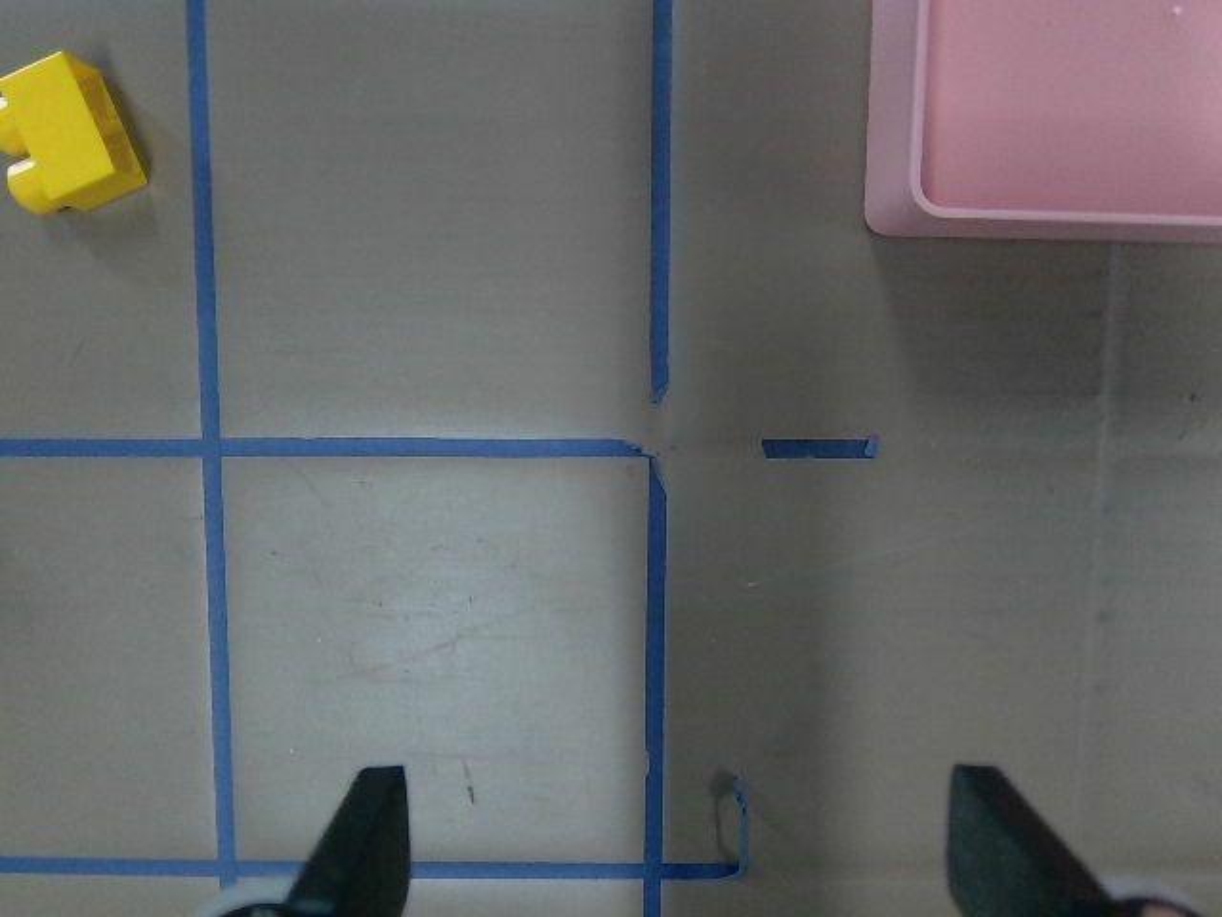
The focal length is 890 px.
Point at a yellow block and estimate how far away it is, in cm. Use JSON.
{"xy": [67, 128], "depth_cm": 43.0}
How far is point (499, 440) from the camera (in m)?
0.476
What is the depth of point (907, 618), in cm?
48.4
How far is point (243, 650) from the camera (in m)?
0.488
